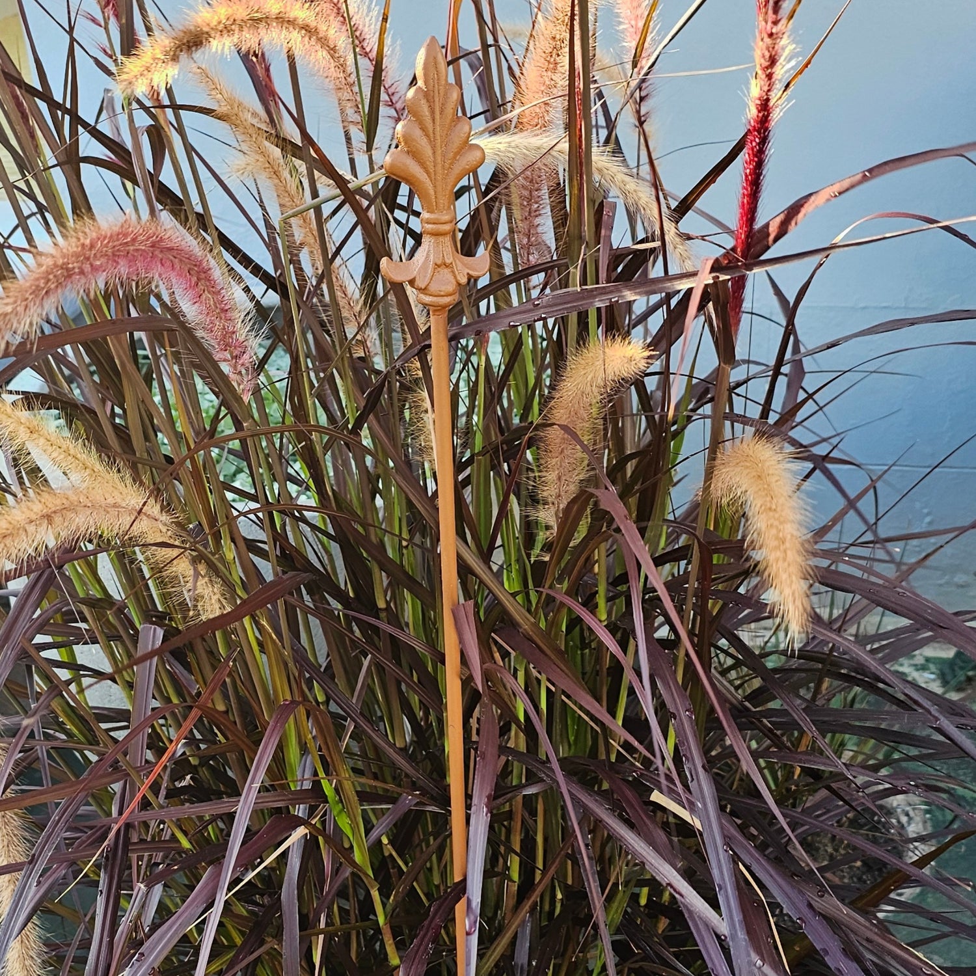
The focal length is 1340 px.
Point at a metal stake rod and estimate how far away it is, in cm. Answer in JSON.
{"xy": [434, 283], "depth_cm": 57.0}
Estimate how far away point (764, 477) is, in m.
0.619
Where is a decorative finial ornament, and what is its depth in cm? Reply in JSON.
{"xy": [434, 181], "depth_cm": 56.5}
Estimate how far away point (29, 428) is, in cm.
67.1
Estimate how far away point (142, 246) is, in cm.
60.3
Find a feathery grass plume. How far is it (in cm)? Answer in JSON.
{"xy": [283, 187], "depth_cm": 79.3}
